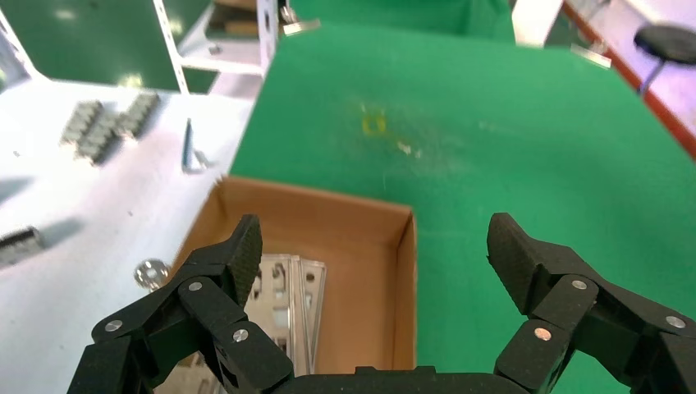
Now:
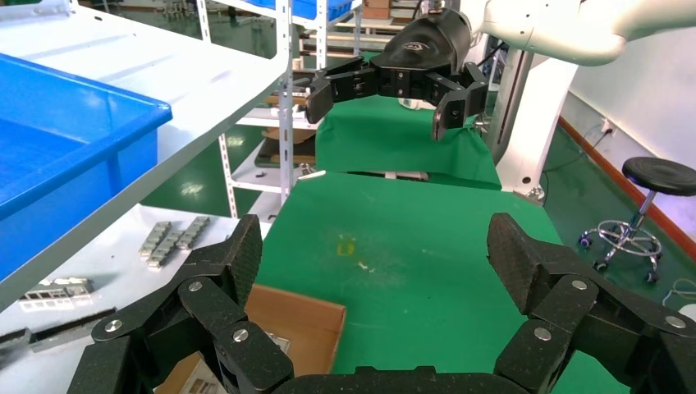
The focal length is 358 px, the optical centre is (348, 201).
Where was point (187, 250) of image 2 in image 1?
[133, 141]
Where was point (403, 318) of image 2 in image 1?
[480, 218]
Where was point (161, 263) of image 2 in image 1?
[96, 161]
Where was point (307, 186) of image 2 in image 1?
[298, 42]
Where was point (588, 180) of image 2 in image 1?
hidden
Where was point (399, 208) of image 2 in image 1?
[433, 70]
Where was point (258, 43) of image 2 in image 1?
out of view
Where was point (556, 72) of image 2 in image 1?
out of view
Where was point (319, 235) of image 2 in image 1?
[333, 108]
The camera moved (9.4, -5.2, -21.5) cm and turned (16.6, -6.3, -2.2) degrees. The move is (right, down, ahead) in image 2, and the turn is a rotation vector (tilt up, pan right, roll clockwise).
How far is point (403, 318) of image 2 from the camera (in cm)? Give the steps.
In image 1: (480, 218)
Lens distortion: small
With the camera's turn undone = (480, 218) rotated by (-16.6, 6.3, 2.2) degrees = (534, 337)
Disparity in x = 534 − 403 = 131 px
Pixels from centre = 534 − 348 = 186 px
Depth = (focal length × move right − pixels from centre × move ahead) ÷ disparity = (358 × 9.4 − 186 × (-21.5)) ÷ 131 = (3365.2 − (-3999)) ÷ 131 = 7364.2 ÷ 131 = 56.2 cm
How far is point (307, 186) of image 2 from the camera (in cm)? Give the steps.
In image 1: (298, 42)
Lens distortion: small
With the camera's turn undone = (298, 42) rotated by (-16.6, 6.3, 2.2) degrees = (344, 155)
Disparity in x = 344 − 307 = 37 px
Pixels from centre = 344 − 348 = -4 px
Depth = (focal length × move right − pixels from centre × move ahead) ÷ disparity = (358 × 9.4 − (-4) × (-21.5)) ÷ 37 = (3365.2 − 86) ÷ 37 = 3279.2 ÷ 37 = 88.6 cm
